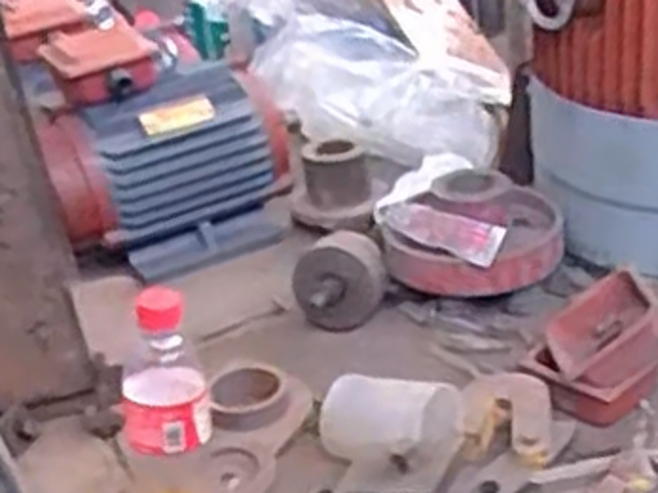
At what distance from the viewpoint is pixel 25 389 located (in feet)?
3.651

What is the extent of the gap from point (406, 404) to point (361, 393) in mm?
43

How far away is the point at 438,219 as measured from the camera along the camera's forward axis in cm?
119.3

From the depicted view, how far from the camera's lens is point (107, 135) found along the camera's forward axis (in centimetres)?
136.4

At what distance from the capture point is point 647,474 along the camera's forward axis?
845 millimetres

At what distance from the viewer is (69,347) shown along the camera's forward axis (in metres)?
1.115

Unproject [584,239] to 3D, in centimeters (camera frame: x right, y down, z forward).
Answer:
(26.5, -0.7, 124.8)

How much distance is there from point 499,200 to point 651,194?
0.496 feet

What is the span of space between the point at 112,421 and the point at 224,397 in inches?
3.96

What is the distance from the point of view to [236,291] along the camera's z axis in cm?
134.0

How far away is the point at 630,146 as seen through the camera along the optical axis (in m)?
1.174

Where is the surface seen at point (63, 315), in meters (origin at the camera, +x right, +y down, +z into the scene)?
(-0.231, 0.063, 1.107)

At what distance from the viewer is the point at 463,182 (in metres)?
1.244

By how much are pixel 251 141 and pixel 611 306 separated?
0.471 metres

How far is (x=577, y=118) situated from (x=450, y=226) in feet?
0.550

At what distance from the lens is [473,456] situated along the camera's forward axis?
3.309ft

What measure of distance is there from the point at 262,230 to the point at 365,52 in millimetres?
329

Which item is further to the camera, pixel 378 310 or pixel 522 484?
pixel 378 310

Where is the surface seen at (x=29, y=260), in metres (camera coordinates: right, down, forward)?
(-0.254, 0.015, 1.086)
